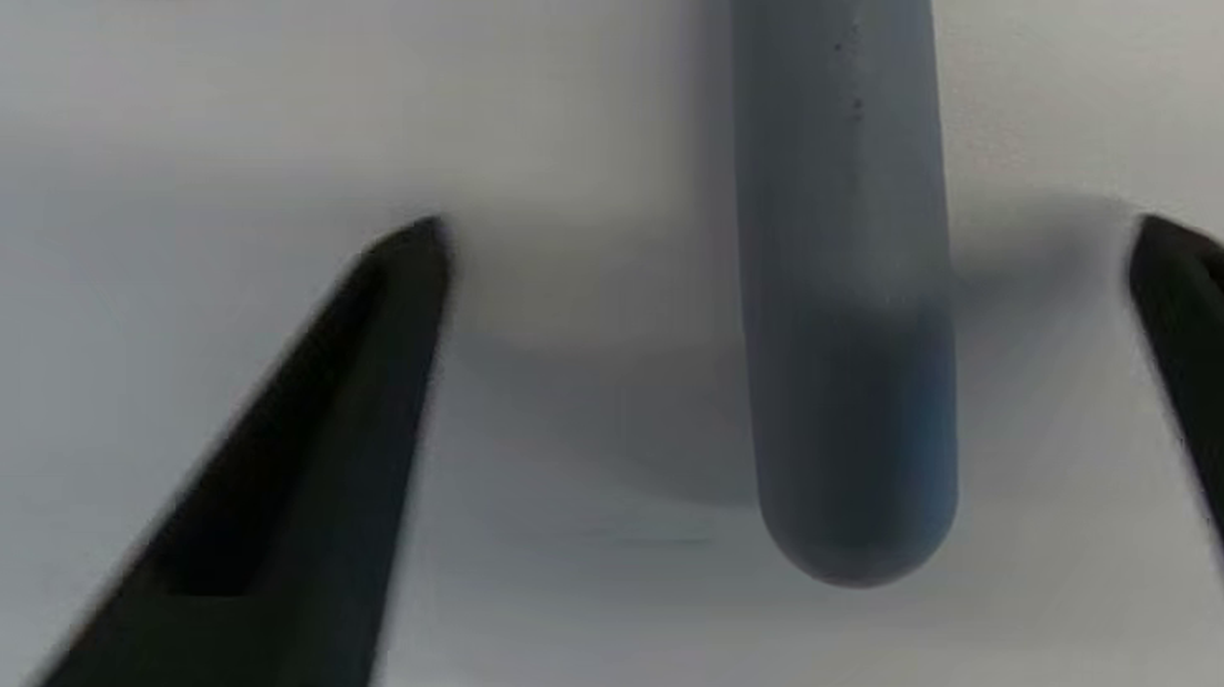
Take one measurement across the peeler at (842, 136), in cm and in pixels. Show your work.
Actual span ≈ 2.1 cm
Edges: (734, 144), (939, 129)
Apparent span = sqrt((939 - 734)^2 + (144 - 129)^2) = 206 px
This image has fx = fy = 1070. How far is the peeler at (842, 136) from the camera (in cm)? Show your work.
Distance = focal length * actual span / apparent span = 1070 * 2.1 / 206 = 10.9 cm
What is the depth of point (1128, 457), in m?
0.145
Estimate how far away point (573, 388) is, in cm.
13.4
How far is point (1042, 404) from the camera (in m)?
0.141
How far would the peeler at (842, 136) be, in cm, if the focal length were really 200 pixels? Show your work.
Distance = focal length * actual span / apparent span = 200 * 2.1 / 206 = 2.0 cm
